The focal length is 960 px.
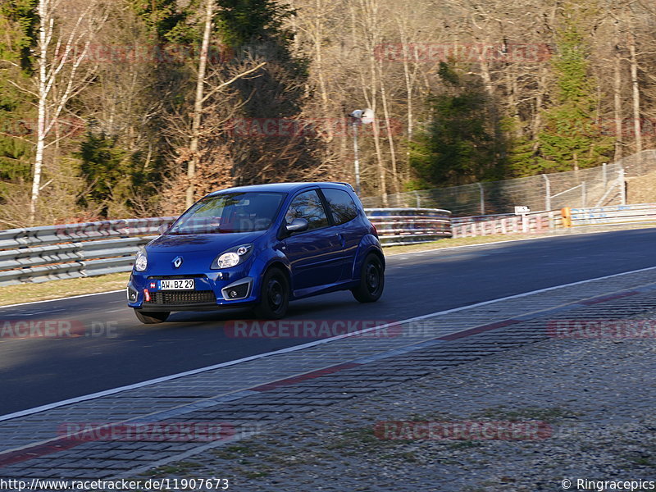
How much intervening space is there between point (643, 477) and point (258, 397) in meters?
3.11

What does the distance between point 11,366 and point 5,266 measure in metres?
9.61

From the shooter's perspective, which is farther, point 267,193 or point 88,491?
point 267,193

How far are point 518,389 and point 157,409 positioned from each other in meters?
2.58

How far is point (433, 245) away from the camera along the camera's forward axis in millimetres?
28609

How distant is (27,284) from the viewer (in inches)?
723

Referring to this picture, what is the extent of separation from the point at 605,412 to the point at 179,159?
28416 mm

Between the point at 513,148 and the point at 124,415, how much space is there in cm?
5471

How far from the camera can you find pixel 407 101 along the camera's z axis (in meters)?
62.4

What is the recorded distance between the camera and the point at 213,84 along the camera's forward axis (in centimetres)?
3731

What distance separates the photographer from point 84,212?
26.7 m

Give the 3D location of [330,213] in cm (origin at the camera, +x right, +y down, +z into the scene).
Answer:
(4, -44, 1296)

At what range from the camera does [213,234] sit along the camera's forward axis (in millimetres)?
11703

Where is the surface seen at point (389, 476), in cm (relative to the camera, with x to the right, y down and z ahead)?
(31, 117, 488)

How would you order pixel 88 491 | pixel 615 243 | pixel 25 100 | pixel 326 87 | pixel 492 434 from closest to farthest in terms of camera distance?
pixel 88 491 → pixel 492 434 → pixel 615 243 → pixel 25 100 → pixel 326 87

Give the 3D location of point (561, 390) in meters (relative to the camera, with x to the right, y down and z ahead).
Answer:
(1.66, 1.03, 6.85)

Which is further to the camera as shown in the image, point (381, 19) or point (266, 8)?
point (381, 19)

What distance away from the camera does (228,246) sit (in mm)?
11188

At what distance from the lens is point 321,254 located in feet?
40.7

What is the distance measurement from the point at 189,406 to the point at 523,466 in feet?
8.74

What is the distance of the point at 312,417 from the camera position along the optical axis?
247 inches

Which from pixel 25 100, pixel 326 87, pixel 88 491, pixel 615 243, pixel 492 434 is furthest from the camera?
pixel 326 87

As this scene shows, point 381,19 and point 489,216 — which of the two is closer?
point 489,216
